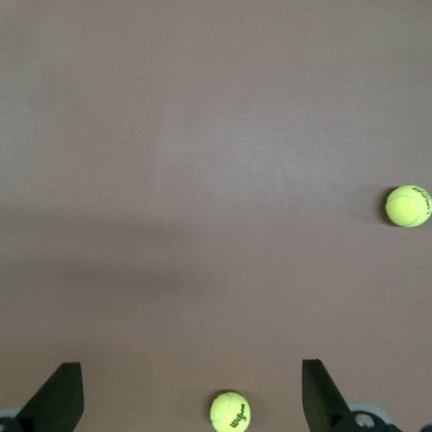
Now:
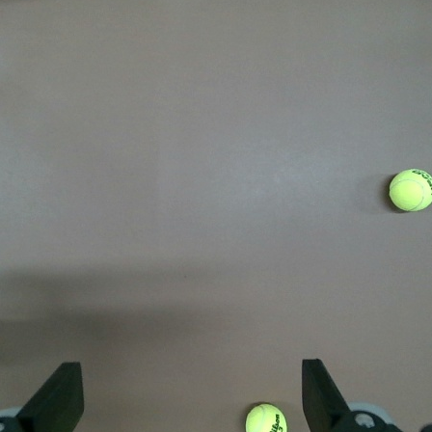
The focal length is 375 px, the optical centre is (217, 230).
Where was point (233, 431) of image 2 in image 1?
[197, 414]
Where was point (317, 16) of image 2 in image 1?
[346, 11]
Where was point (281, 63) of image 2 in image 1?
[301, 54]
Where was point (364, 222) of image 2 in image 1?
[357, 230]
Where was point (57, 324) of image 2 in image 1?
[33, 288]
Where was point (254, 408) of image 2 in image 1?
[220, 395]
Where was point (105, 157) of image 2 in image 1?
[104, 124]
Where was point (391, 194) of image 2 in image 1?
[387, 206]
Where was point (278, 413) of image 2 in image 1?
[244, 402]
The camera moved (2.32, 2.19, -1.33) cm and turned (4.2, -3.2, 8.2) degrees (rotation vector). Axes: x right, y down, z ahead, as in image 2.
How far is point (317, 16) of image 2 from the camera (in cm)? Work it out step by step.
Match in image 1: (346, 11)
Lens distortion: small
Corrected for the turn = (346, 11) rotated by (-4.2, 3.2, -8.2) degrees = (334, 26)
Parallax in x = 334 − 317 = 17 px
Pixels from centre = 334 − 217 = 117 px
Depth = (focal length × move right − pixels from centre × move ahead) ÷ parallax = (375 × 2.32 − 117 × (-1.33)) ÷ 17 = (870 − (-155.61)) ÷ 17 = 1025.61 ÷ 17 = 60.3 cm
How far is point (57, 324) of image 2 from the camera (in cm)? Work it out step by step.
Match in image 1: (33, 288)
Lens distortion: small
Corrected for the turn = (33, 288) rotated by (-4.2, 3.2, -8.2) degrees = (67, 339)
Parallax in y = 339 − 324 = 15 px
Pixels from centre = 339 − 230 = 109 px
Depth = (focal length × move down − pixels from centre × move ahead) ÷ parallax = (375 × 2.19 − 109 × (-1.33)) ÷ 15 = (821.25 − (-144.97)) ÷ 15 = 966.22 ÷ 15 = 64.4 cm
